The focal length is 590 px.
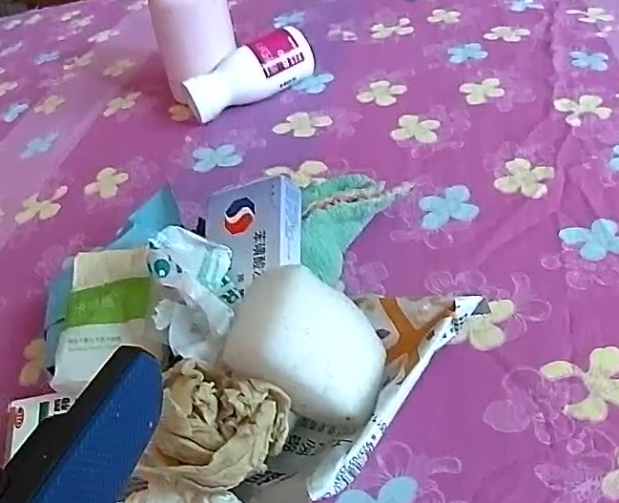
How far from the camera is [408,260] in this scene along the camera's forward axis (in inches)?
13.04

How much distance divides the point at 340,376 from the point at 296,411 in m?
0.027

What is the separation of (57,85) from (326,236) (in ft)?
1.564

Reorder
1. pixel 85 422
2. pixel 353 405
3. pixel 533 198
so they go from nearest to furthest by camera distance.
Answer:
pixel 85 422 → pixel 353 405 → pixel 533 198

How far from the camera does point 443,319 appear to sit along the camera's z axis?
0.775ft

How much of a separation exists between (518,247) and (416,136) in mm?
135

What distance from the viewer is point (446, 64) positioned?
0.494 m

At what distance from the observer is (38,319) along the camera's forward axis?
13.74 inches

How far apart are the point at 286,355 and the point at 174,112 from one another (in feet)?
1.200

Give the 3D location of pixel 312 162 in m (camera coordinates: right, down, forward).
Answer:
(0.002, -0.063, 0.417)

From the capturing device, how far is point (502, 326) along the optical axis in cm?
28.5

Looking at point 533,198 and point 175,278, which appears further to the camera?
point 533,198

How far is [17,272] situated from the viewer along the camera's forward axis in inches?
15.16

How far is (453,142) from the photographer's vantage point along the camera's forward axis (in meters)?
0.406

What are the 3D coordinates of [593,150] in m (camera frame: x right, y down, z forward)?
(0.196, -0.068, 0.370)

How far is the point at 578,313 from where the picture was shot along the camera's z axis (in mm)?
279

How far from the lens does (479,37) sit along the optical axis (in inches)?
20.62

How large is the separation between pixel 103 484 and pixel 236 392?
0.116 metres

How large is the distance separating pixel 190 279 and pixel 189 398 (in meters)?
0.053

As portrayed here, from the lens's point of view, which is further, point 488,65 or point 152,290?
point 488,65

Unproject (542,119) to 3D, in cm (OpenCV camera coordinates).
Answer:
(17.2, -9.7, 40.6)

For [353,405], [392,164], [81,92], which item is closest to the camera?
[353,405]

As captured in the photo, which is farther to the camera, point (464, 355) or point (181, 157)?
point (181, 157)
